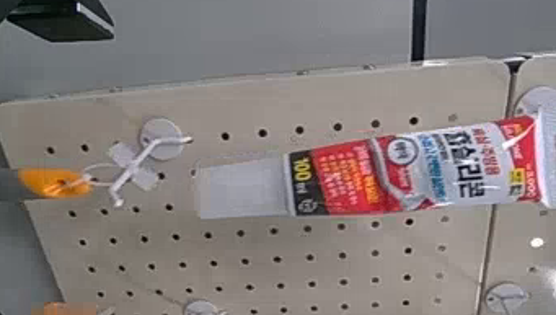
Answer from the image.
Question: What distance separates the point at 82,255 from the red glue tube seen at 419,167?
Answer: Approx. 301 mm.

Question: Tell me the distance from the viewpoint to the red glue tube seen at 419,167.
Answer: Approx. 178 mm.

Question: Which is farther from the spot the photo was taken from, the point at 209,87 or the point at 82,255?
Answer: The point at 82,255.

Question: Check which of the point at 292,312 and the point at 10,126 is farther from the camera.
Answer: The point at 292,312.

